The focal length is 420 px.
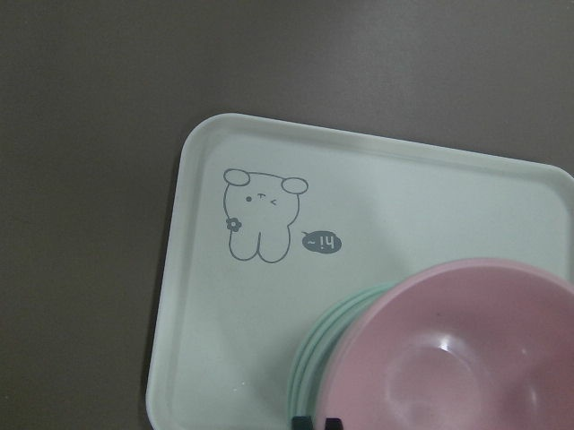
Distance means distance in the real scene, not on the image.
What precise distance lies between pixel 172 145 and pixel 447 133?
0.206m

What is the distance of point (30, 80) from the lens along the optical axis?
0.914ft

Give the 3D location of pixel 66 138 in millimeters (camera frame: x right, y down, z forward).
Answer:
(-147, -53, 278)

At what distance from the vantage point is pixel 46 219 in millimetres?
270

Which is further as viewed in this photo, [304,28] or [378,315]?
[304,28]

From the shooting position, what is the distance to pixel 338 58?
31.5 centimetres

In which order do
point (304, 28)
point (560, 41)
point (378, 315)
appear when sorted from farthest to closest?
point (560, 41) > point (304, 28) > point (378, 315)

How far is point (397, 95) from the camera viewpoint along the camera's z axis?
0.320 metres

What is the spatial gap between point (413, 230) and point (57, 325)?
250mm

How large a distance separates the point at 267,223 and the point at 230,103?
90 mm

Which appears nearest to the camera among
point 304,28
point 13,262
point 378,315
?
point 378,315

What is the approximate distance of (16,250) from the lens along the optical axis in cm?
26.5

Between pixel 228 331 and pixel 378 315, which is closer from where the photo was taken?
pixel 378 315

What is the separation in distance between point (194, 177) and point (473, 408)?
0.217 metres

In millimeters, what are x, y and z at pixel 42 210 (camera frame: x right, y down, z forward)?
(-159, -4, 270)

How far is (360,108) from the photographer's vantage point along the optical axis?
314 mm

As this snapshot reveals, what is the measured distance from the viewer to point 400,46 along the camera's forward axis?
325 millimetres

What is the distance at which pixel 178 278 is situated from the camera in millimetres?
276

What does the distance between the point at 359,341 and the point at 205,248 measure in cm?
12.9

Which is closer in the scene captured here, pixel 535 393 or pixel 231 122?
pixel 535 393

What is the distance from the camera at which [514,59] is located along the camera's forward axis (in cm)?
34.0

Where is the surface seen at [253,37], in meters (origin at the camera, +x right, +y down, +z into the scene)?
(-0.025, -0.133, 0.307)

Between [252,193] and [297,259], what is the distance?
2.19 inches
